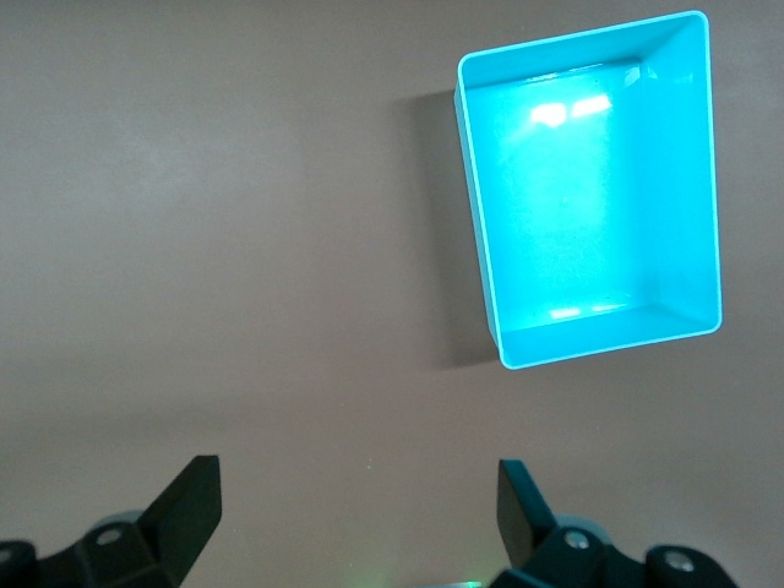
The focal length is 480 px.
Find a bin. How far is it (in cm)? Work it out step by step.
Location: (484, 245)
Endpoints: (576, 33), (625, 348)
Apparent size = √((625 - 576)² + (348 - 33)²) = 319 px
True size ≈ 33.0 cm
Depth = focal length × true size / apparent size = 480 × 33.0 / 319 = 49.7 cm
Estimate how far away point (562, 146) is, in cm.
56.7
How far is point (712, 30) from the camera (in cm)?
54.5
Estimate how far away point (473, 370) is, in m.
0.62
